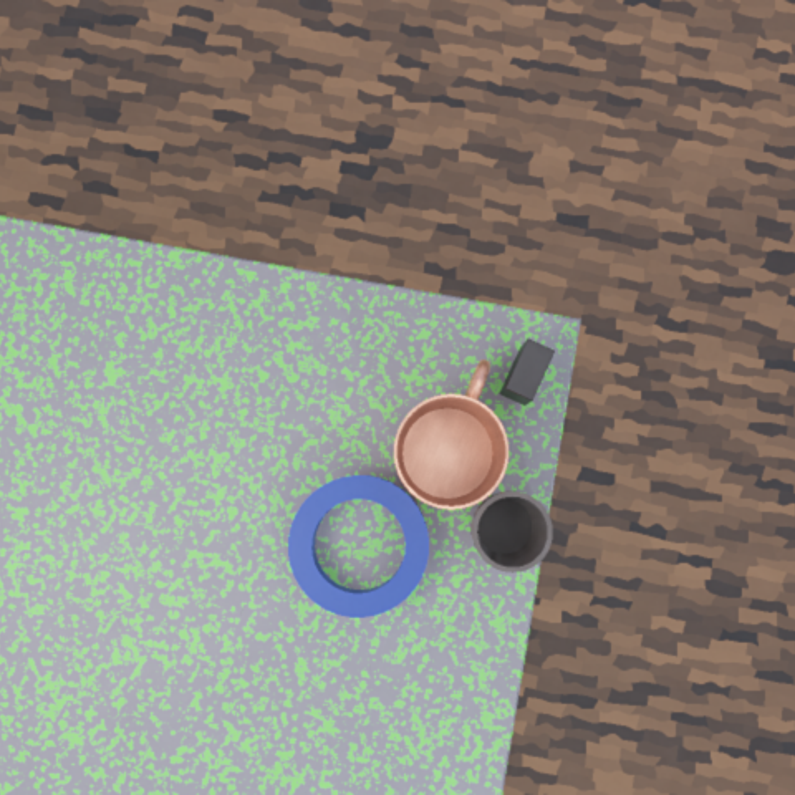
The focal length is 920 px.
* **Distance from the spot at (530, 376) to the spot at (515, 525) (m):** 0.132
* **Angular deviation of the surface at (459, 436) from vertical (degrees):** 90
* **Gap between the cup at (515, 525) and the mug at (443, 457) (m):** 0.004
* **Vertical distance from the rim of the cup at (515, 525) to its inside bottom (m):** 0.067
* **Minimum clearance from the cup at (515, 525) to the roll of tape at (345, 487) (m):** 0.035
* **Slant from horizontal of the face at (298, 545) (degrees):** 0
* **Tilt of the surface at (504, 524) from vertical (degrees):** 90
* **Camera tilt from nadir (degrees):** 4
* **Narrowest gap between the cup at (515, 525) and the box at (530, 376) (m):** 0.072
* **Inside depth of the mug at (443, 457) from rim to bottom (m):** 0.092
